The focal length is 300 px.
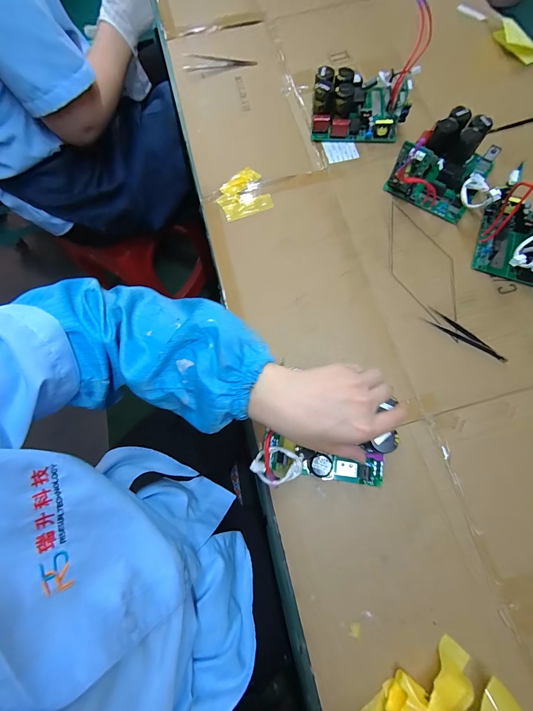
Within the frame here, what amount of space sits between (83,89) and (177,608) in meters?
0.688

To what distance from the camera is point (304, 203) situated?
0.457 m

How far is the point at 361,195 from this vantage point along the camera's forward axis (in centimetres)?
46.6

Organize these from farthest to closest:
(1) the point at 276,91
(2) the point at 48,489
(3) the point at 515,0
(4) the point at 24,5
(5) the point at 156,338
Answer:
(3) the point at 515,0 > (1) the point at 276,91 > (4) the point at 24,5 > (5) the point at 156,338 > (2) the point at 48,489

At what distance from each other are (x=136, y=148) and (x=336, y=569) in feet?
2.723

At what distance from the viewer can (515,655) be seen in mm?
294

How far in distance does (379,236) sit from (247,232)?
0.635 feet

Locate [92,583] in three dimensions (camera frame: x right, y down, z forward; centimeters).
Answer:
(-12.4, 16.3, 21.8)

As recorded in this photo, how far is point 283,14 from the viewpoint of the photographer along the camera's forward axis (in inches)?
24.05

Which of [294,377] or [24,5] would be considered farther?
[24,5]

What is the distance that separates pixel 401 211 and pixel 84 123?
53.4cm

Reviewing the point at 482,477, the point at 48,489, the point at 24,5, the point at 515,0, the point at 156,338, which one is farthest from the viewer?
the point at 515,0

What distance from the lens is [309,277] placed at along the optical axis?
0.426 m

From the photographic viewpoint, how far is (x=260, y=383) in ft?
0.832

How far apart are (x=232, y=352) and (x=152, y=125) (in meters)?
0.681

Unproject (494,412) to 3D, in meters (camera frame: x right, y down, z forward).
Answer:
(0.273, 0.068, 0.366)

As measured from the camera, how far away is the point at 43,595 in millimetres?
195

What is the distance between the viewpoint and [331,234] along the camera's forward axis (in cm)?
44.4

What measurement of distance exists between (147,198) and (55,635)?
717 mm

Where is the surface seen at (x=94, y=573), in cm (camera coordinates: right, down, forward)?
(-12.6, 16.0, 22.4)

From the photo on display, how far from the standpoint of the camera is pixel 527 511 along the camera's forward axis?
33.1 cm

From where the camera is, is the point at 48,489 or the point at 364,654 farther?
the point at 364,654
